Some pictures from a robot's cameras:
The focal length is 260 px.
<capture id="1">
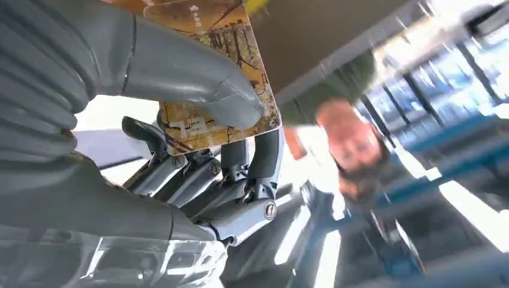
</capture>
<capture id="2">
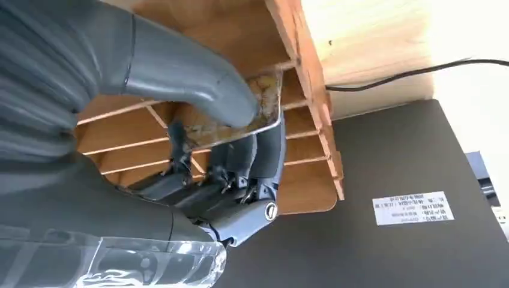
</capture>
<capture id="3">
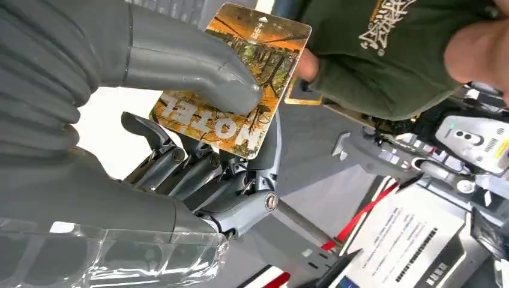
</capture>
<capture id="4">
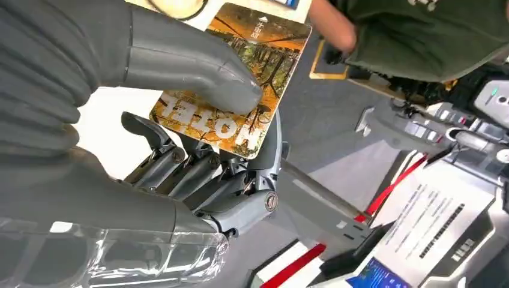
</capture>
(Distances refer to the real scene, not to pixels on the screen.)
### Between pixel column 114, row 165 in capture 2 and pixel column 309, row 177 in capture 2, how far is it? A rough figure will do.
The distance is about 8 inches.

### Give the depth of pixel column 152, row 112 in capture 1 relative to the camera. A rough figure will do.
Its depth is about 32 inches.

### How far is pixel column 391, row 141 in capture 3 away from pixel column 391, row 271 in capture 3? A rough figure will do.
~253 inches

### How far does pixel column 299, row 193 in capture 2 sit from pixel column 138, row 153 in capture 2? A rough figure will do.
About 7 inches apart.

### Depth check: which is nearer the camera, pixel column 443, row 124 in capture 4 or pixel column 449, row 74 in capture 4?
Pixel column 449, row 74 in capture 4 is nearer.

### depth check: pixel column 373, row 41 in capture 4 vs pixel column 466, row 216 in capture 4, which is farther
Looks like pixel column 466, row 216 in capture 4.

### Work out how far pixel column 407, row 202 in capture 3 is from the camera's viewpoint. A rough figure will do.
Roughly 257 inches from the viewpoint.

